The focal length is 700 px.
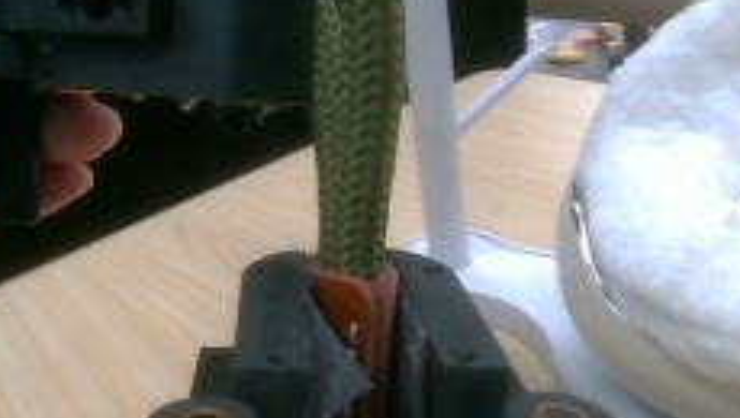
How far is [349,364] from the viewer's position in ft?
0.282

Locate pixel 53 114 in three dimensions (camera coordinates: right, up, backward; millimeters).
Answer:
(-65, 20, -139)

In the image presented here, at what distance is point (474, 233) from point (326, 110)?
0.290 meters

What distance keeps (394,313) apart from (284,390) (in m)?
0.026

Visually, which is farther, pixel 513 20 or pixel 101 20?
pixel 513 20

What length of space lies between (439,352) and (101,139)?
0.098 m

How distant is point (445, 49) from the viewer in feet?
1.012

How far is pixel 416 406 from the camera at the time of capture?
0.274 ft

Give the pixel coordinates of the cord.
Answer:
[355, 72]

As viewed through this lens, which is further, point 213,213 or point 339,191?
point 213,213

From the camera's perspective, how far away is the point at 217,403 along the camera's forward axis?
70mm

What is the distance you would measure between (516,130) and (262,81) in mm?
455

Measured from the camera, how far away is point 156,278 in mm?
407

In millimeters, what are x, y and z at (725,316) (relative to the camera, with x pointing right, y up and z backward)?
(85, -27, -181)

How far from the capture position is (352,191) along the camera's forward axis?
0.343ft

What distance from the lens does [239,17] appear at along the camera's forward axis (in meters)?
0.094

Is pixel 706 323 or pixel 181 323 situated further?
pixel 181 323

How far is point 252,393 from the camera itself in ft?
0.241
